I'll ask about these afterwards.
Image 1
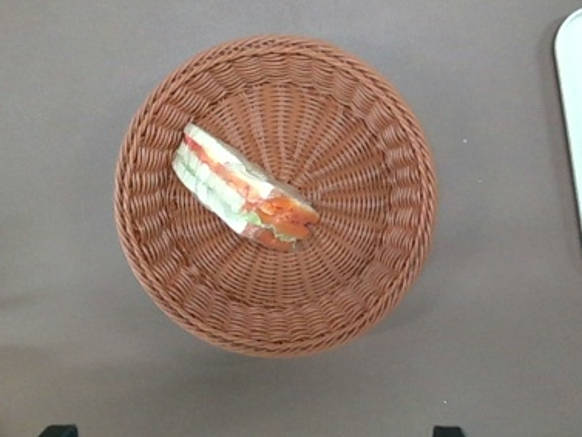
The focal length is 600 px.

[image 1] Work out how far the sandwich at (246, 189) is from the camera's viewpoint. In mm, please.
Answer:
480 millimetres
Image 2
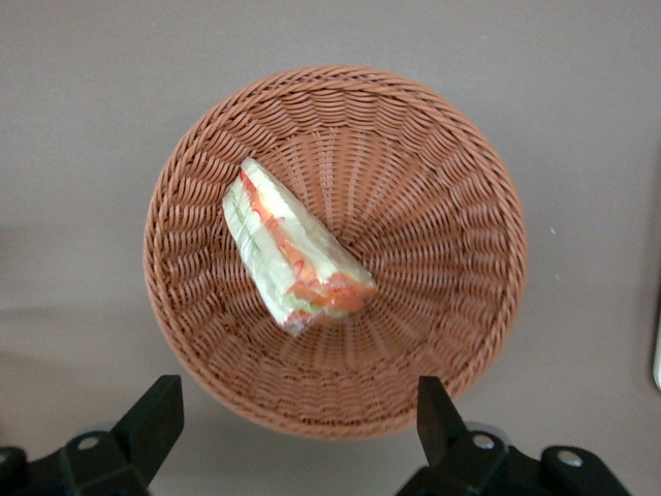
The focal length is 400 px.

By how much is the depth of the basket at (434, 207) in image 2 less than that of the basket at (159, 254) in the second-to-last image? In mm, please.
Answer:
243 millimetres
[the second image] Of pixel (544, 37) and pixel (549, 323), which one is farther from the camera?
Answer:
Pixel (549, 323)
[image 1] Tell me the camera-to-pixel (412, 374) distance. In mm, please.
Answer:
622 millimetres
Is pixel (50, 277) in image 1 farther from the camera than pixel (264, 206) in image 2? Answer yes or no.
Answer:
Yes
